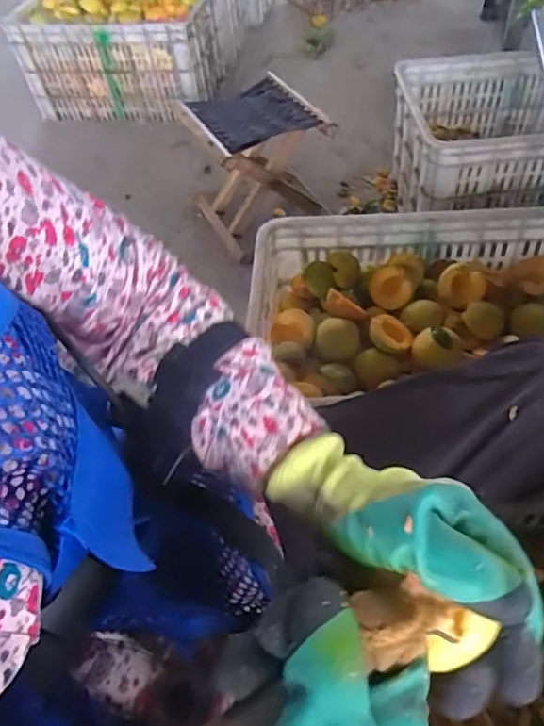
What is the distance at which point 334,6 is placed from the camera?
193.9cm

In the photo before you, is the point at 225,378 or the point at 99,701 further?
the point at 225,378

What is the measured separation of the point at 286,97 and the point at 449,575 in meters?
1.09

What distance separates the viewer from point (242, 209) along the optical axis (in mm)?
1522

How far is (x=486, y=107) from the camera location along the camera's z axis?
1175 mm

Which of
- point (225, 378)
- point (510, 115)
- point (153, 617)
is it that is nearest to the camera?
point (153, 617)

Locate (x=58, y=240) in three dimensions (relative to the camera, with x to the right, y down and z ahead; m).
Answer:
(-0.108, -0.062, 0.285)

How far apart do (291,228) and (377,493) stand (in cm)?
61.9

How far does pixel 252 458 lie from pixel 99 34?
148.1 cm

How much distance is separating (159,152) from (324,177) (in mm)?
585

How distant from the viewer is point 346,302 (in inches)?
30.29

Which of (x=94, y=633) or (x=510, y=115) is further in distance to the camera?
(x=510, y=115)

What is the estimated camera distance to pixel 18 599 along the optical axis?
0.22 meters

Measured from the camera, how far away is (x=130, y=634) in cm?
28.1

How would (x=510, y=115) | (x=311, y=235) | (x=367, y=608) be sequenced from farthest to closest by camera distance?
(x=510, y=115)
(x=311, y=235)
(x=367, y=608)

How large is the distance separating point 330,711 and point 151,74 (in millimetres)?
1595

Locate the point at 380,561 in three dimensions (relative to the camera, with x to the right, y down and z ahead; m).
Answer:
(0.052, 0.094, 0.259)

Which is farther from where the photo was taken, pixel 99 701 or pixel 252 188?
pixel 252 188

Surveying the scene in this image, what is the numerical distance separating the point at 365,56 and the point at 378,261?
3.743 ft

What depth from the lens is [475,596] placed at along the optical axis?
0.794 feet

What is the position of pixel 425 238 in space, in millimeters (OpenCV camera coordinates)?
(238, -193, 836)

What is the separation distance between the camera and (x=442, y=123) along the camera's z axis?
47.71 inches

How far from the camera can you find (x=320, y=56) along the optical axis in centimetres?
173.3
